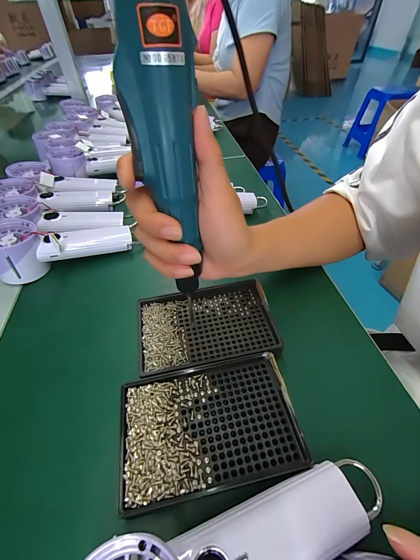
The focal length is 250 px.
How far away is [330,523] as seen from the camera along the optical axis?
6.11 inches

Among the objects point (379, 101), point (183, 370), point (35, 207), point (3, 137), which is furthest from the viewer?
point (379, 101)

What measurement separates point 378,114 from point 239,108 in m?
1.805

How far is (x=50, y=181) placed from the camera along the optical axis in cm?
44.6

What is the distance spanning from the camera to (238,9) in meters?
0.798

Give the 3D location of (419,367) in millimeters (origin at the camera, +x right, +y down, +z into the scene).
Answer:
(253, 106, 307)

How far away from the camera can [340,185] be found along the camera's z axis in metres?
0.332

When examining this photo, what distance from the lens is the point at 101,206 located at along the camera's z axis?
0.440m

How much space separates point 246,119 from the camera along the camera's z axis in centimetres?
97.9

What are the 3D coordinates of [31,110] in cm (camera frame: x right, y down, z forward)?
(-105.2, -99.9, 149.9)

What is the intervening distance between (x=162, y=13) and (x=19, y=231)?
1.054 ft

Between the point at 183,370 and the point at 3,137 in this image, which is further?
the point at 3,137

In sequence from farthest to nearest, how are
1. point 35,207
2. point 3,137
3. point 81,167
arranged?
1. point 3,137
2. point 81,167
3. point 35,207

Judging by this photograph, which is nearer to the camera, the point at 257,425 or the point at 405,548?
the point at 405,548

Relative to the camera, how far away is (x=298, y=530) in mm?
151

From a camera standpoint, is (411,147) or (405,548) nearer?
(405,548)

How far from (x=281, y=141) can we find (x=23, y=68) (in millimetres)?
1956

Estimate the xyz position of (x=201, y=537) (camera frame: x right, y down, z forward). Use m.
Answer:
(-0.005, 0.148, 0.147)

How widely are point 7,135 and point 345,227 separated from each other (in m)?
2.131

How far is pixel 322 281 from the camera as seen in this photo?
1.061 feet

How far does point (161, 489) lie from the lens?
0.176 metres

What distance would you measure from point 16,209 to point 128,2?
34.7 cm

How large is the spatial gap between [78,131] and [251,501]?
760mm
